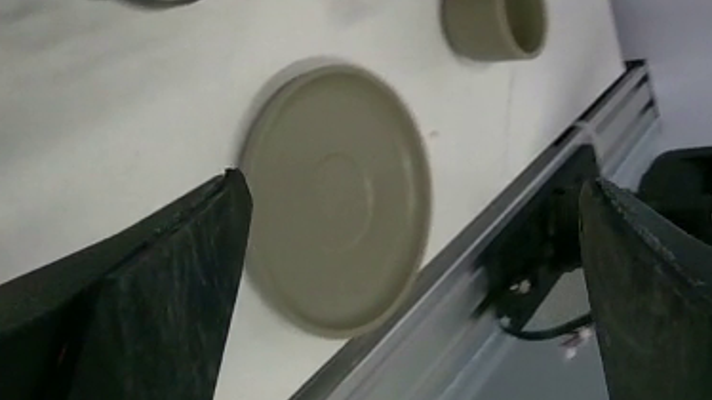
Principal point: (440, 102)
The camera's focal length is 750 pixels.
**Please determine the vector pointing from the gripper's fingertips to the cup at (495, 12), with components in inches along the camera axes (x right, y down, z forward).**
1.6, -3.0, 13.0

